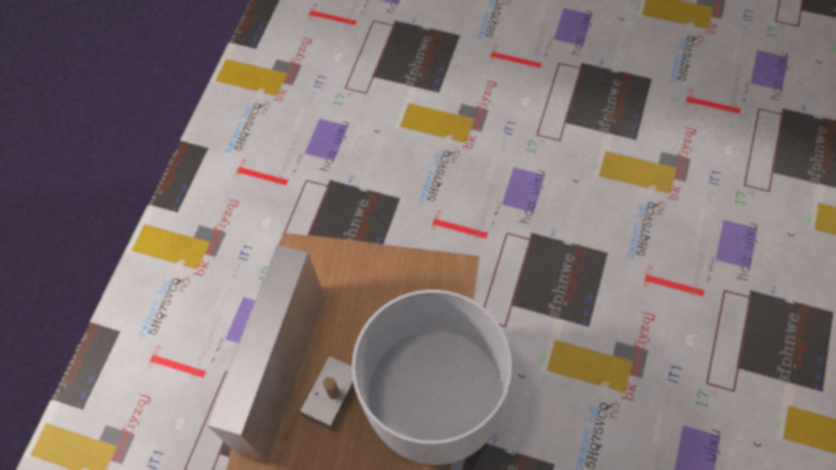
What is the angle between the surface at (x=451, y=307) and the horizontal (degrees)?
About 89°
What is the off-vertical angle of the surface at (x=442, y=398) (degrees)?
About 90°
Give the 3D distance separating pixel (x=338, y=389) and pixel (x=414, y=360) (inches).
About 4 inches
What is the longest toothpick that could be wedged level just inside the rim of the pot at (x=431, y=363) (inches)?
About 6 inches
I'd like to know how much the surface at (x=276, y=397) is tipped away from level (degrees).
About 90°
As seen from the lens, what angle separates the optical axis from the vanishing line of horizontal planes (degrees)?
About 64°
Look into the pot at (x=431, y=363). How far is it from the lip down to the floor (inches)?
About 4 inches
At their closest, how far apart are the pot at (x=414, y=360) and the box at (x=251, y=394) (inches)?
About 3 inches
